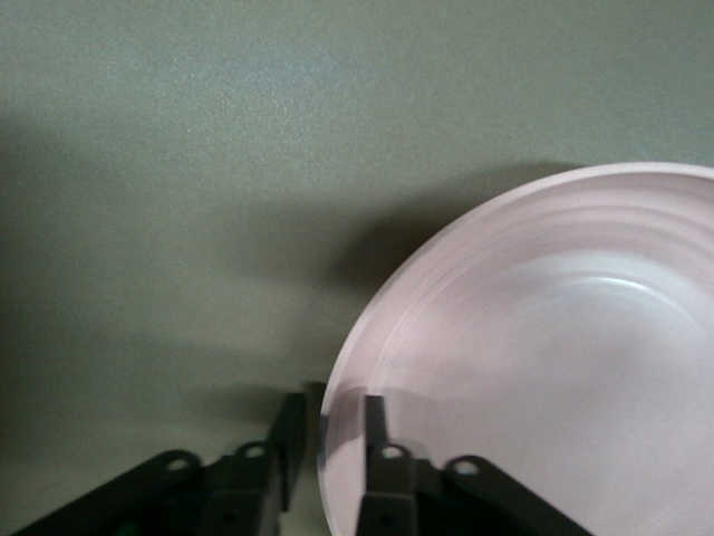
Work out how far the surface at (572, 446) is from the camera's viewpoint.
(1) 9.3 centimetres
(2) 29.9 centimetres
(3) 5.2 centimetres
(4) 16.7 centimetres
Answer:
4
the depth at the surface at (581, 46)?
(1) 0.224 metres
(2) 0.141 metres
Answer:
2
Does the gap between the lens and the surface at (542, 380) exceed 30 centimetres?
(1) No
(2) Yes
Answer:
1
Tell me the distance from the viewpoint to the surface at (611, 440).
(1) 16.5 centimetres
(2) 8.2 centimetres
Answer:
1
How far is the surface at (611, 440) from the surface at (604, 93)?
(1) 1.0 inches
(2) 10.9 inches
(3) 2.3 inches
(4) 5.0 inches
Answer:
4
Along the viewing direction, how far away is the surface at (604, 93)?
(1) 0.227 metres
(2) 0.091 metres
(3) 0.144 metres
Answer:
3
